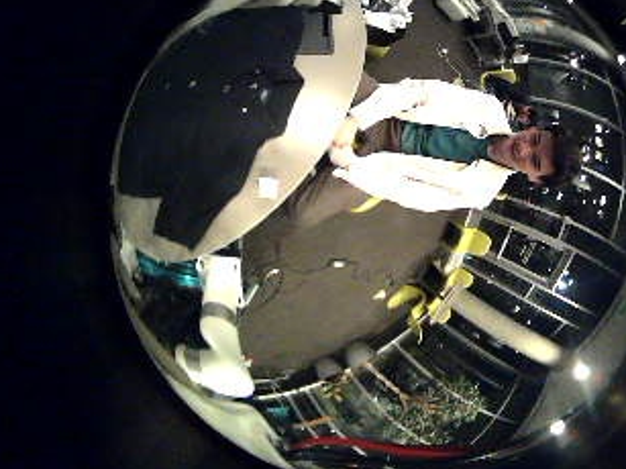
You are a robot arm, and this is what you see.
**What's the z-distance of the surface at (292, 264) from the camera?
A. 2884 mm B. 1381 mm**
B

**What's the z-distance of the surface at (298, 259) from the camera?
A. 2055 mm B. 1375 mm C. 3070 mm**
B

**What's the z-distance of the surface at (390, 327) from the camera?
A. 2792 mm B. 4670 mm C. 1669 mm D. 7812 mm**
A

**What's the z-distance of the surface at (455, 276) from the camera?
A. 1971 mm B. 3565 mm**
A

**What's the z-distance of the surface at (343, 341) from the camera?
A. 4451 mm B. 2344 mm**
B

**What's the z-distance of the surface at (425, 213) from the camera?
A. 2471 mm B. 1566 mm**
B

